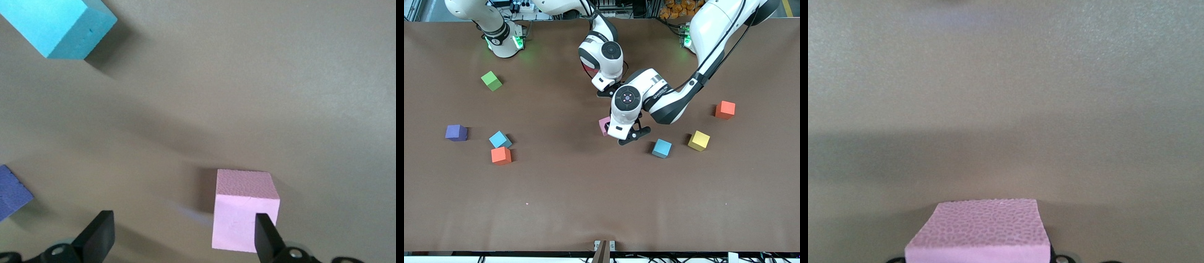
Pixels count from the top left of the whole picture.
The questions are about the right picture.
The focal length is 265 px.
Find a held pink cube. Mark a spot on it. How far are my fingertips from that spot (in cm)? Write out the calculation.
Where the fingertips would meet: pixel (986, 234), depth ≈ 16.4 cm
Held pink cube: pixel (979, 233), depth ≈ 11.7 cm
Ahead = object depth − fingertip depth = 11.7 − 16.4 = -4.7 cm
Right of the fingertips ≈ 0.0 cm
Down from the fingertips ≈ -1.8 cm
Total distance = √(ahead² + right² + down²) = √((-4.7)² + 0.0² + (-1.8)²) = 5.0 cm
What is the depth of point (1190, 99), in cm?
14.8
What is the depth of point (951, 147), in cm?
15.7
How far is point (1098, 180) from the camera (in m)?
0.158
